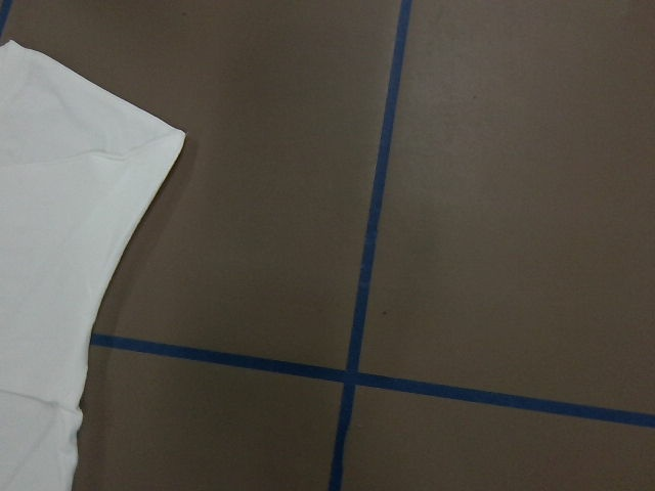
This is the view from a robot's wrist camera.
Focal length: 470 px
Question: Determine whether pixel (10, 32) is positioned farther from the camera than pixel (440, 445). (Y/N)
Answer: Y

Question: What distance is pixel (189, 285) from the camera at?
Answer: 412 millimeters

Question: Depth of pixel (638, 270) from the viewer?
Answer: 399 millimeters

